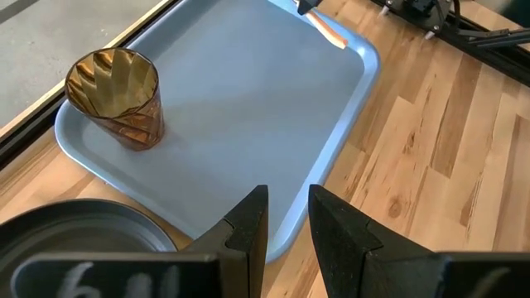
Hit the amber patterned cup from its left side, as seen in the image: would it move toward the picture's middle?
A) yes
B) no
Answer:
A)
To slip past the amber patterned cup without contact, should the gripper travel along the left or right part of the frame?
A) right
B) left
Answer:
A)
